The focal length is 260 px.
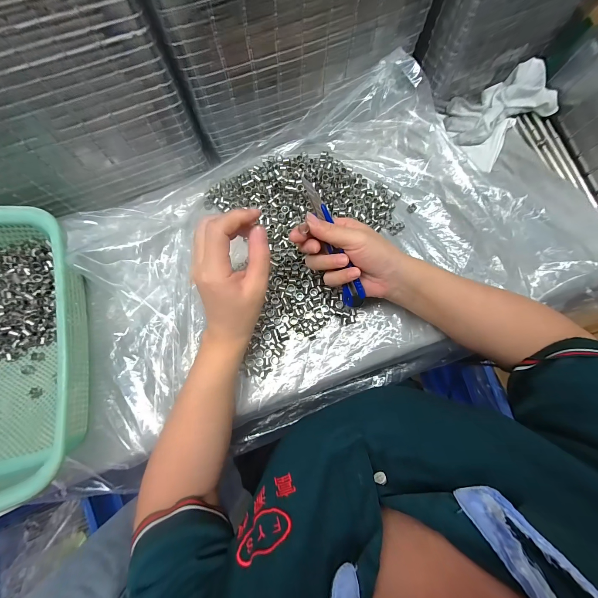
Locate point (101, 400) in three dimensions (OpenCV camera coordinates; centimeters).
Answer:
(-23.6, 12.1, 31.7)

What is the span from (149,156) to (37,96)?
0.102 metres

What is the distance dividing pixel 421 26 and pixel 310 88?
0.141 meters

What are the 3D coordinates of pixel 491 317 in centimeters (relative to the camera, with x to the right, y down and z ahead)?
(19.8, 1.9, 27.2)

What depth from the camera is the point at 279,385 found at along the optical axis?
31.8 cm

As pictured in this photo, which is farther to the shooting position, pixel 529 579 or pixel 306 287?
pixel 306 287

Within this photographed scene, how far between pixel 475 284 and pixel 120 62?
1.305ft

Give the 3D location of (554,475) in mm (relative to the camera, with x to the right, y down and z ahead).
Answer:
(160, 111, 166)

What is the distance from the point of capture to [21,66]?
20.6cm

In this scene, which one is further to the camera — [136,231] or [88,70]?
[136,231]

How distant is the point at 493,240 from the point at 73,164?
19.81 inches

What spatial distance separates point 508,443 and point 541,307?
16.5 centimetres

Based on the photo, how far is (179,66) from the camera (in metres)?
0.250

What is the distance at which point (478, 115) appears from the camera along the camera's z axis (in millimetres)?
368

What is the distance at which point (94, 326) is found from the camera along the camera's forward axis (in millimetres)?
336

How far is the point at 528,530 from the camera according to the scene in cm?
13.3

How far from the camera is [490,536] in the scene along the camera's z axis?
0.465 ft

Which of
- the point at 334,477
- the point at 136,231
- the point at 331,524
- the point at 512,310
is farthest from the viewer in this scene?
the point at 136,231

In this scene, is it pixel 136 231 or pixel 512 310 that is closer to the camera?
pixel 512 310

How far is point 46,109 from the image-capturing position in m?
0.237

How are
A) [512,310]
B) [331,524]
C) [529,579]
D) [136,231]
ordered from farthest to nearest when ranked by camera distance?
[136,231], [512,310], [331,524], [529,579]

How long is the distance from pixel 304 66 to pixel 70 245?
12.96 inches

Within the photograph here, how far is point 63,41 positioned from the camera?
0.206 meters
